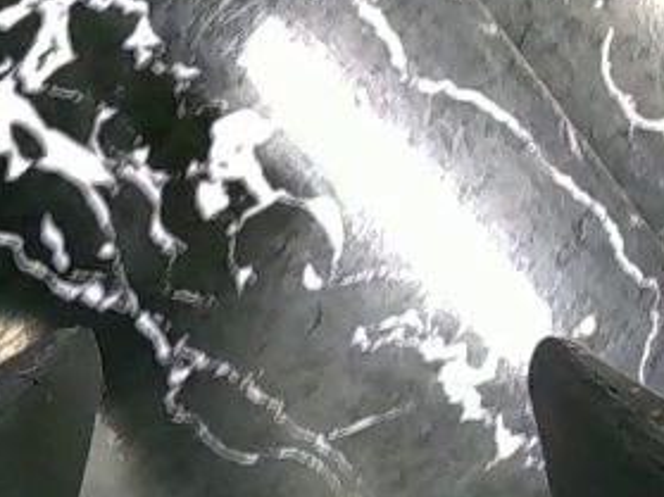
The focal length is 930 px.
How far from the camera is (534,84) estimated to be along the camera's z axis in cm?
22.3

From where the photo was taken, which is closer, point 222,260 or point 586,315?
point 222,260

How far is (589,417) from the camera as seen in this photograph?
4.83 inches

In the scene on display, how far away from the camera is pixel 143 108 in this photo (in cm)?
20.2

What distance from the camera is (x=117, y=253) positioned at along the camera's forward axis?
20.9cm

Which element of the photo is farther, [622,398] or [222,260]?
[222,260]

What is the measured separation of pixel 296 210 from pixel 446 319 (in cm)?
4.8

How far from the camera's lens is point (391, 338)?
231 mm

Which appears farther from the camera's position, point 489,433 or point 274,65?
point 489,433

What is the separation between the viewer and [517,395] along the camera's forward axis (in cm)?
24.3

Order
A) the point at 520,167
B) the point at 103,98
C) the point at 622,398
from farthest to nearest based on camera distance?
1. the point at 520,167
2. the point at 103,98
3. the point at 622,398

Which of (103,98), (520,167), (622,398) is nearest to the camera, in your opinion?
(622,398)

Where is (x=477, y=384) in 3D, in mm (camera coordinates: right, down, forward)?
(37, 35, 240)

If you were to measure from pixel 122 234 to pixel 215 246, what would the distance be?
21 mm

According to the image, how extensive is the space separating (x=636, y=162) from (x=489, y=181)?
4.0cm

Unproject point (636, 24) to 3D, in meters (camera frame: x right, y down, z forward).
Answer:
(0.074, -0.055, 0.226)

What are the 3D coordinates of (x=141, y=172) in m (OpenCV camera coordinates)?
(-0.042, -0.017, 0.205)

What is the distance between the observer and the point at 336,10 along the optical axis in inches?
8.17

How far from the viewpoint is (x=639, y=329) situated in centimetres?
24.8

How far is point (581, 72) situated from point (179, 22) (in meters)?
0.097

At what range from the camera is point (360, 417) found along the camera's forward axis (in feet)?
0.766

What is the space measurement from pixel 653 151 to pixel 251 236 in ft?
0.344

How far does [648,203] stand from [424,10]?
79 millimetres
